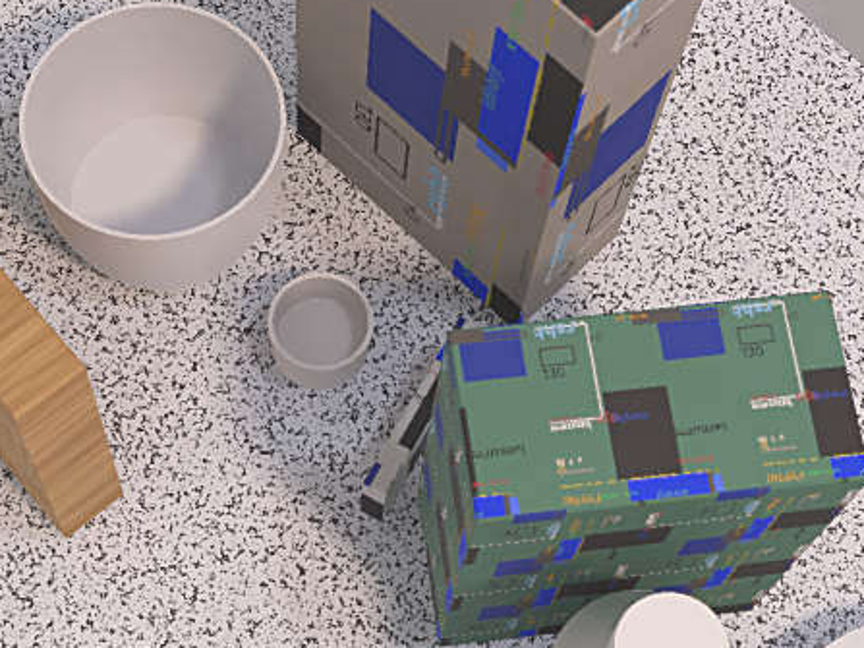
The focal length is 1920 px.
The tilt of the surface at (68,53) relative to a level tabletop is 89°.
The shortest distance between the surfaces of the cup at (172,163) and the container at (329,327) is 1.9 centimeters.
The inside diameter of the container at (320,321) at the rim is 3.3 centimeters.
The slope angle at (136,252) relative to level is 89°.
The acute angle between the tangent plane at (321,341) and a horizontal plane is 0°.
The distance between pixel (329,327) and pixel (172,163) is 8.8 centimeters.
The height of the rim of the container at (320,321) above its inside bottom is 1.7 centimeters.
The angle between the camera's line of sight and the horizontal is 67°.
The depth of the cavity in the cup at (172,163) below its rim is 6.2 centimeters.
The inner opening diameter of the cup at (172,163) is 8.6 centimeters.
